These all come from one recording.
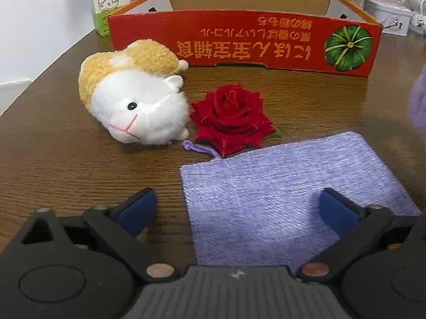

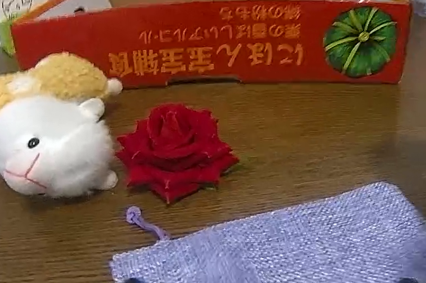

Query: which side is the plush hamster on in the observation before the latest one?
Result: left
